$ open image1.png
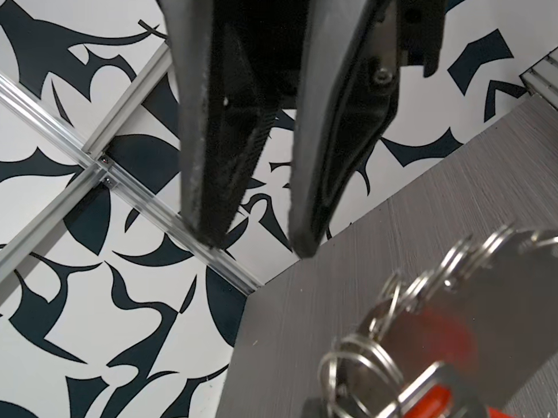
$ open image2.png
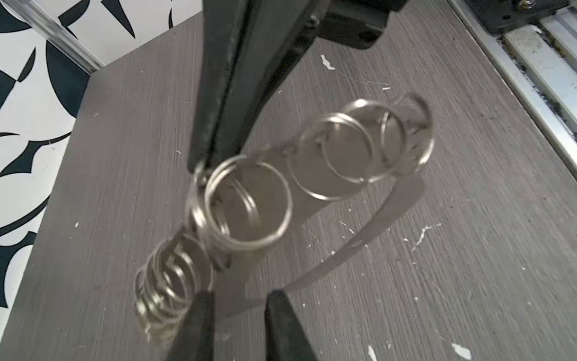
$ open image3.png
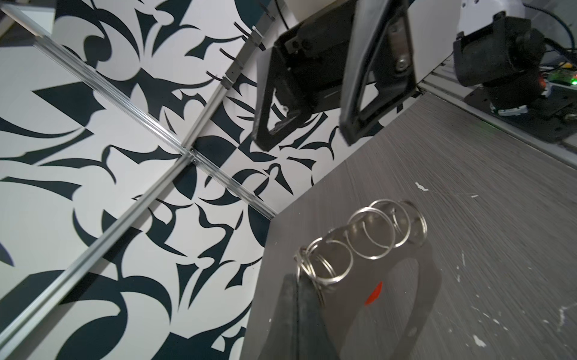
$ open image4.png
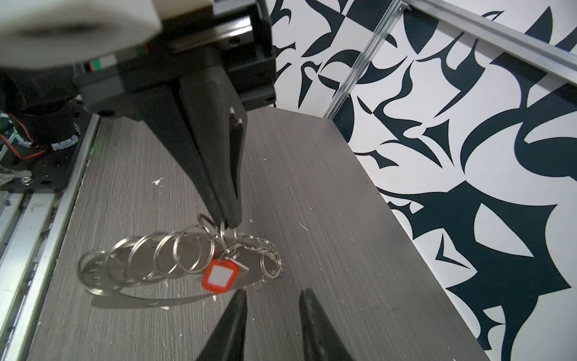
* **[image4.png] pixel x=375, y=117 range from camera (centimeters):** 70
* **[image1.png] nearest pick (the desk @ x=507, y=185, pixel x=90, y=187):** desk @ x=507, y=185
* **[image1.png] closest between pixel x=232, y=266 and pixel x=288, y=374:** pixel x=288, y=374
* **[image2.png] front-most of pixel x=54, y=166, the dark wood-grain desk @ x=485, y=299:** dark wood-grain desk @ x=485, y=299
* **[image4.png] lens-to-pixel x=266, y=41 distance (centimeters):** 11
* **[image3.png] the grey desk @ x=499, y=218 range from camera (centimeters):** 28
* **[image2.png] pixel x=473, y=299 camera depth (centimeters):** 28
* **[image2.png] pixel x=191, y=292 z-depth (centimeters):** 11
